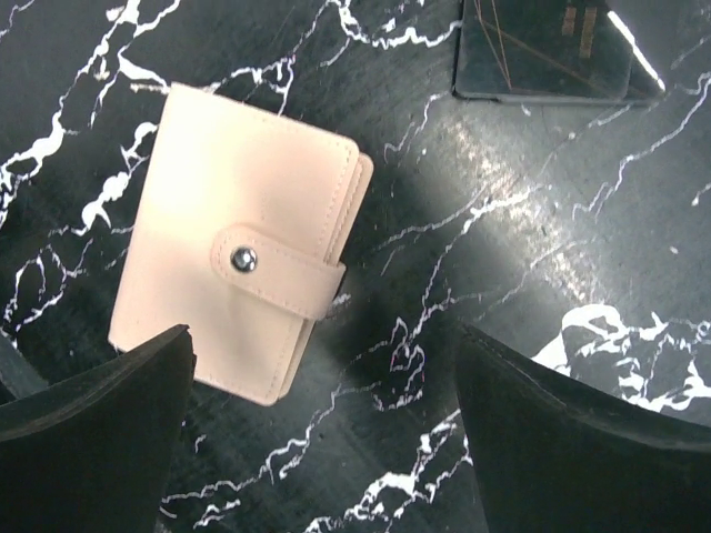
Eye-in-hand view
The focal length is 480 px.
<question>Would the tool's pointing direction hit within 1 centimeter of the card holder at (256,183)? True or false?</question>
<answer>False.</answer>
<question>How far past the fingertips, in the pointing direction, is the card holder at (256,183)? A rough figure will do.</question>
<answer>5 centimeters.</answer>
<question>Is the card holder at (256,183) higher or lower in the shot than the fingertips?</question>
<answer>Higher.</answer>
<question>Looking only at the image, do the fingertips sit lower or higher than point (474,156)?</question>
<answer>Lower.</answer>
